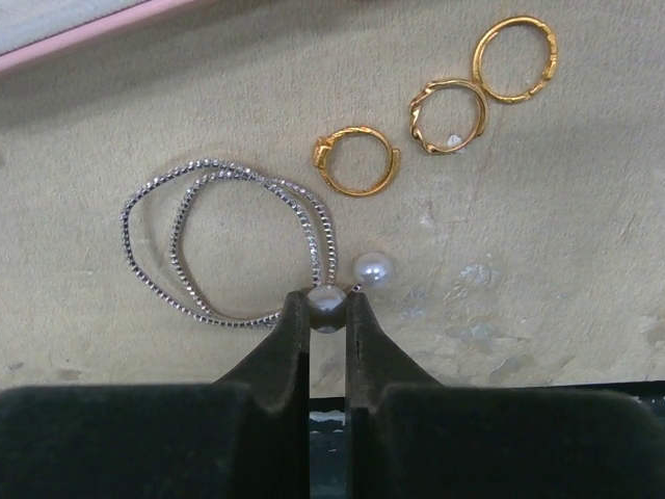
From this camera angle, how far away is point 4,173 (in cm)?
13.4

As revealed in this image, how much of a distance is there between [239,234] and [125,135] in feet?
0.141

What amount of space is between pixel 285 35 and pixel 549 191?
8.8 cm

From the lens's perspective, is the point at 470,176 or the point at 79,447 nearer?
the point at 79,447

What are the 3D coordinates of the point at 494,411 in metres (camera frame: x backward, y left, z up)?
(-0.033, -0.012, -0.012)

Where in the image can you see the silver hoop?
(326,241)

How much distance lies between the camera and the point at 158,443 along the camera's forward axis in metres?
0.032

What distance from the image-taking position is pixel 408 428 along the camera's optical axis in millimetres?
32

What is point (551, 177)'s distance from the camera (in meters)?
0.133

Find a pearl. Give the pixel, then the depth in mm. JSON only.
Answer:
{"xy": [326, 298], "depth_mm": 135}

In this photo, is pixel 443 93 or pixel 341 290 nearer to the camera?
pixel 443 93

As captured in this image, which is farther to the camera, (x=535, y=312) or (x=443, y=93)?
(x=535, y=312)

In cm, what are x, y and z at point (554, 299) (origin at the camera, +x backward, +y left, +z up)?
(-15.3, -7.6, -1.7)

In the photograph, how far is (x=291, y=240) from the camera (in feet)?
0.471

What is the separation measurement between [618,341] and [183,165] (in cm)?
16.1

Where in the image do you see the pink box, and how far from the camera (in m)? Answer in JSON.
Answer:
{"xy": [42, 47], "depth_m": 0.091}

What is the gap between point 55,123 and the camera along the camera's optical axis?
0.127 metres

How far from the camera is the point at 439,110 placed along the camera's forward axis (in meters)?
0.124

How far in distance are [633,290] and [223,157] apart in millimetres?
141

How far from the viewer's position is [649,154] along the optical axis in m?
0.129
